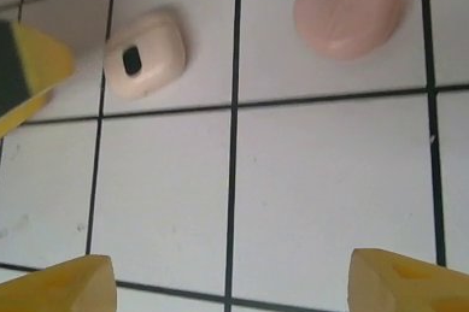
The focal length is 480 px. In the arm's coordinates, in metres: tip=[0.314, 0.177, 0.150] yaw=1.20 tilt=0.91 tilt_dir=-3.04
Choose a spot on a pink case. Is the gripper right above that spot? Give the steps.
Pink case: pixel (350, 5)
Where the gripper would land: (388, 266)
Error right in the picture ≈ 0.003 m
Error up in the picture ≈ 0.113 m
Picture right, in the arm's axes = (cos(yaw), sin(yaw)) = (cos(1.20), sin(1.20)) = (0.362, 0.932)
Picture up, in the arm's axes = (-sin(yaw), cos(yaw)) = (-0.932, 0.362)
Move = error right × picture right + error up × picture up = 0.003 × (0.362, 0.932) + 0.113 × (-0.932, 0.362) = (-0.104, 0.044) m
Target = tip + move = (0.314, 0.177) + (-0.104, 0.044) = (0.210, 0.221) m
Distance to move = √((-0.104)² + 0.044²) = 0.113 m
Lined up (within 0.02 m)? 0.113 ≥ 0.02, so no
